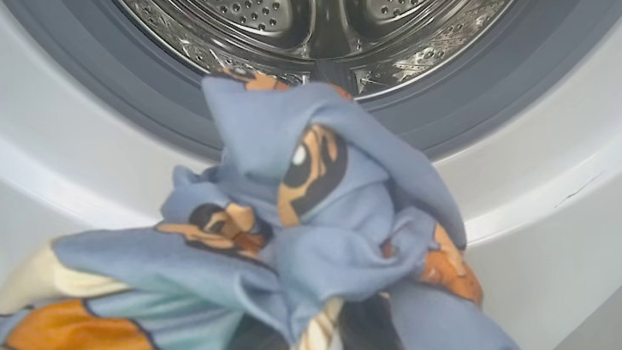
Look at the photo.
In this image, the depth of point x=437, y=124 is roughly 25 centimeters.
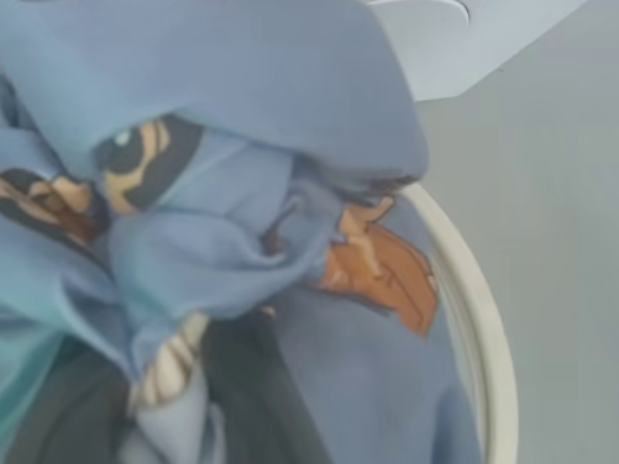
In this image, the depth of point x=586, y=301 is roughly 38 centimeters.
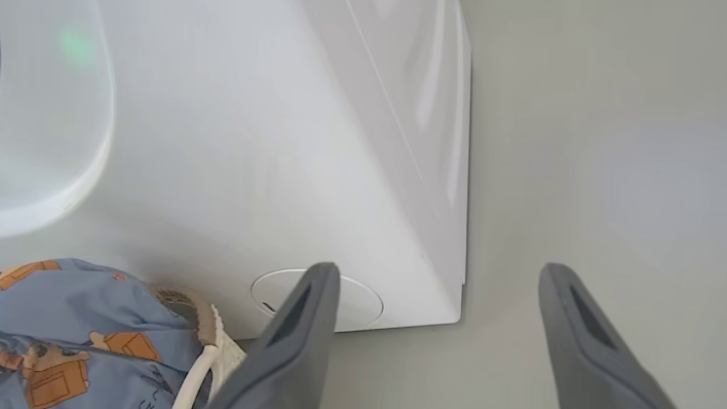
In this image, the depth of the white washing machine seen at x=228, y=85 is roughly 25 centimeters.
